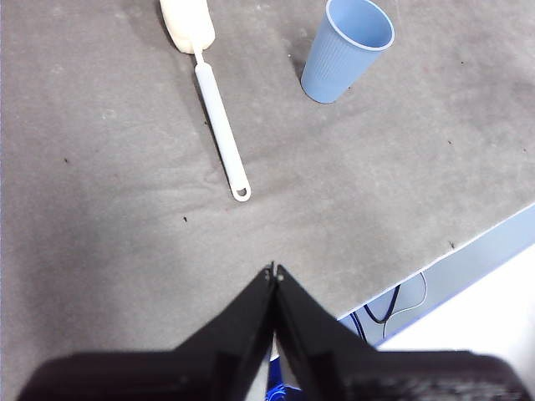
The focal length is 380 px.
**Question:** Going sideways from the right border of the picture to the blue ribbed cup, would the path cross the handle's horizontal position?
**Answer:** no

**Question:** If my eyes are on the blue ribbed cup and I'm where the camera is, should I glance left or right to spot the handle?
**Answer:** left

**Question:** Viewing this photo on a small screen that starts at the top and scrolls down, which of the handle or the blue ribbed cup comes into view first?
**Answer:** the blue ribbed cup

